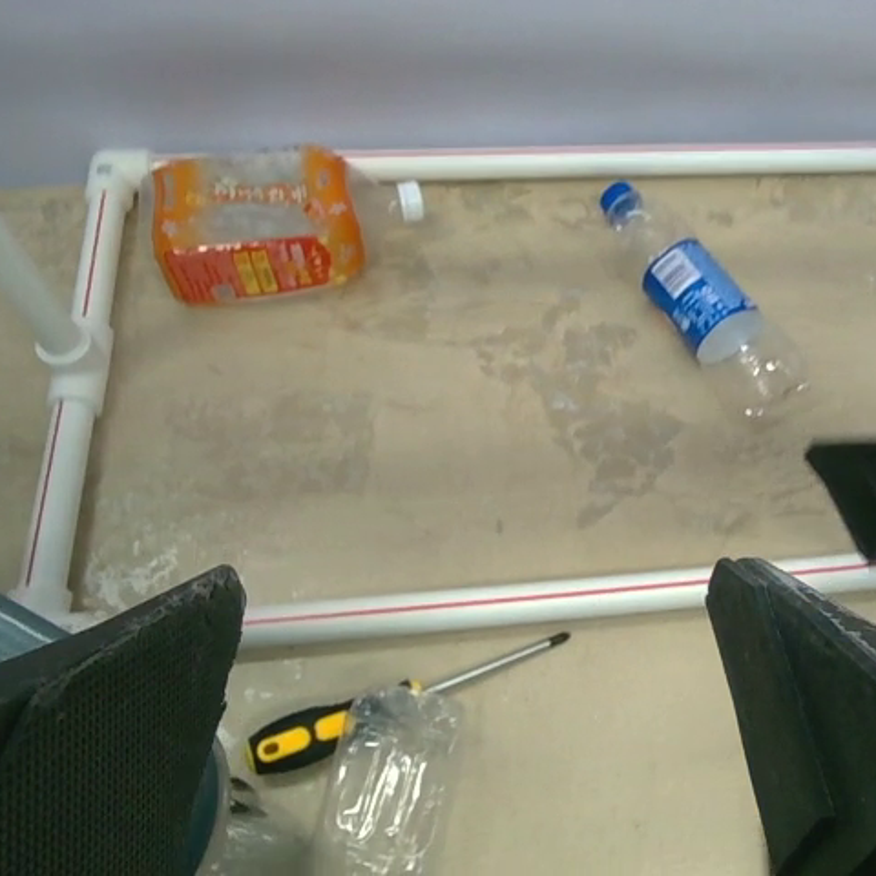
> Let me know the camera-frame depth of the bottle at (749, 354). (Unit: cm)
58.7 cm
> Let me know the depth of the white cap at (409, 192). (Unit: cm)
59.5 cm
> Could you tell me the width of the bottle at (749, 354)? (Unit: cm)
5.4 cm
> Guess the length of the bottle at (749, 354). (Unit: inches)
8.7 in
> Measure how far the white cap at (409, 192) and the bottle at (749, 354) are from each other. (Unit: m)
0.283 m
